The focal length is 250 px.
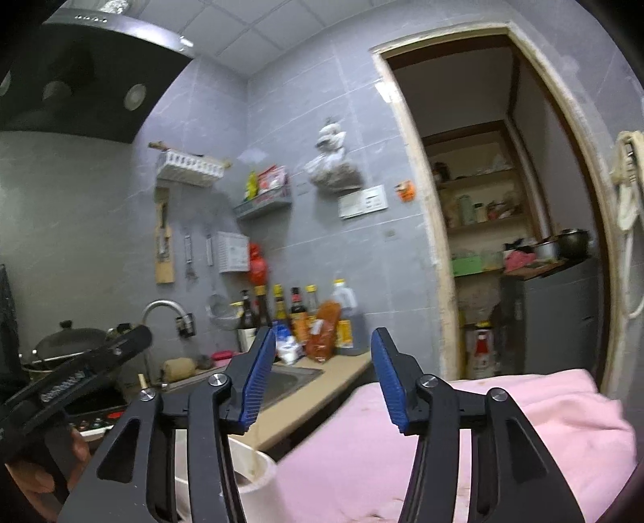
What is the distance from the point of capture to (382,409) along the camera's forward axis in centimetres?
37.6

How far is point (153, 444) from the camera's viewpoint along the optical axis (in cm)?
4.8

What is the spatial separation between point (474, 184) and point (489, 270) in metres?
0.731

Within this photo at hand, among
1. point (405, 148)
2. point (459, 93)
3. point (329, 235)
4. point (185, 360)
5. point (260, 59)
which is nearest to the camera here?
point (185, 360)

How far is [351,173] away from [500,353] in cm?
145.4

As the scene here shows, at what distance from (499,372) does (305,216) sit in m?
1.571

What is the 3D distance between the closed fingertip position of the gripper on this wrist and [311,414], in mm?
395

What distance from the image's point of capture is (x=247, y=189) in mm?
1006

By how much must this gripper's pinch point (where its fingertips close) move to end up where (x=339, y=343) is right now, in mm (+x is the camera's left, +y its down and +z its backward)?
(-64, 207, -650)

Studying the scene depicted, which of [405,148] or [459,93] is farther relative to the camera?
[459,93]

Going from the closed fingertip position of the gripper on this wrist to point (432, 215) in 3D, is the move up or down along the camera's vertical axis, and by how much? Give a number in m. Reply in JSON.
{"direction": "up", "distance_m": 0.209}

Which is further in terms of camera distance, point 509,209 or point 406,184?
point 509,209

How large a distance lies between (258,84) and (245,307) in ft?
4.162

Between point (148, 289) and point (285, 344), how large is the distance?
0.499m

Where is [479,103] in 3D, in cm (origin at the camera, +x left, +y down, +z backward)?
(-135.3, -139.6, -141.1)

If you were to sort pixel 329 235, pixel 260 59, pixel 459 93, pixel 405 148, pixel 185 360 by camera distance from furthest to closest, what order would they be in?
pixel 459 93 → pixel 260 59 → pixel 329 235 → pixel 405 148 → pixel 185 360

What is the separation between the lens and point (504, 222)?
1.573m

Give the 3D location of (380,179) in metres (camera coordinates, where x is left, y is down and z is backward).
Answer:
(-0.212, -0.308, -0.800)

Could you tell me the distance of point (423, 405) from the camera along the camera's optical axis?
72mm

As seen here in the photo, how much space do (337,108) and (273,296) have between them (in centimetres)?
82.9

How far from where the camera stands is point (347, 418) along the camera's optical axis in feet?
1.225

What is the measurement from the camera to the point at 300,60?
97.6 cm

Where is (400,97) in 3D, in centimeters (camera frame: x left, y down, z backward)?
(-31.6, -66.4, -75.9)

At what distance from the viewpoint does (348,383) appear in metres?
0.570

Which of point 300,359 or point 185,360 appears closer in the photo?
point 185,360

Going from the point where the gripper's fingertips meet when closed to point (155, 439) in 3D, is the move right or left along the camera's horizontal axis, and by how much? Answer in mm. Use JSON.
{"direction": "left", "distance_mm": 52}

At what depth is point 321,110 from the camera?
92.0 cm
